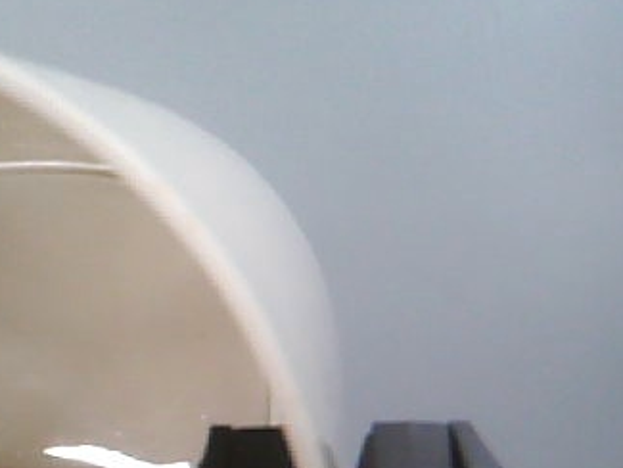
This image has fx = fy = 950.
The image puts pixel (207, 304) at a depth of 18.2 centimetres.
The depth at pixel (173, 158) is 26.6 centimetres.
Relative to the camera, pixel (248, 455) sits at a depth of 10.4 centimetres.
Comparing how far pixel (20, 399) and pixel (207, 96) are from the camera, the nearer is pixel (20, 399).
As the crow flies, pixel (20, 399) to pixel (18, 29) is 110.6 centimetres.
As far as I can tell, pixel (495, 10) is 115.3 centimetres from the camera.
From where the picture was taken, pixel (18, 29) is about 120.3 centimetres away.
